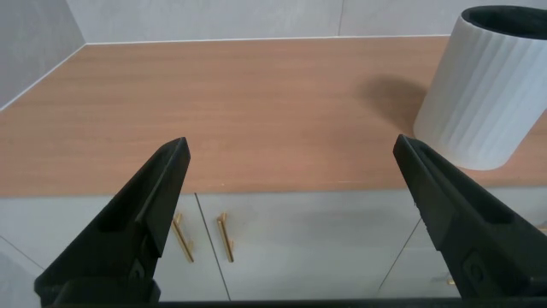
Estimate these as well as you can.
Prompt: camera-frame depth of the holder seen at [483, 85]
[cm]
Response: I'd estimate 34.6 centimetres.

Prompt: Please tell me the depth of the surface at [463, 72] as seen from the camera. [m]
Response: I'd estimate 0.358 metres.

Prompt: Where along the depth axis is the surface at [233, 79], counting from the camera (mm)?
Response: Roughly 654 millimetres from the viewpoint.

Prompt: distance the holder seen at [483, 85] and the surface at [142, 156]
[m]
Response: Looks like 0.511 metres.

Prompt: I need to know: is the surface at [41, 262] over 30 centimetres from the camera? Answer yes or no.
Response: Yes.

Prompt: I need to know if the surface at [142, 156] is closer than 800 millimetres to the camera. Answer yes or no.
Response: Yes.

